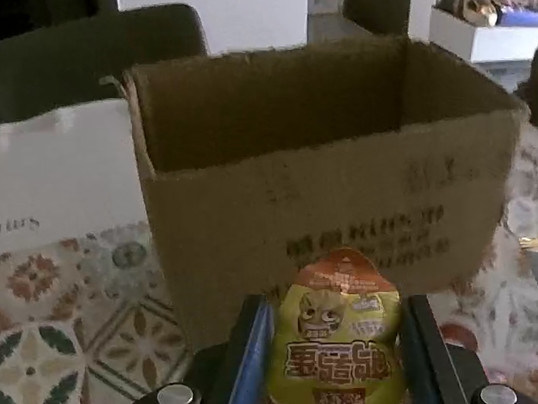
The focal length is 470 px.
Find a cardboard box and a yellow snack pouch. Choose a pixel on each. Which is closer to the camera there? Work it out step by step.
Cardboard box: pixel (381, 147), depth ≈ 24.0 cm
Yellow snack pouch: pixel (334, 369), depth ≈ 10.4 cm
Comparison: 10.4 < 24.0
Answer: yellow snack pouch
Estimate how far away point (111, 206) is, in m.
0.420
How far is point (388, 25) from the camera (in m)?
3.106
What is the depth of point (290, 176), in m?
0.226
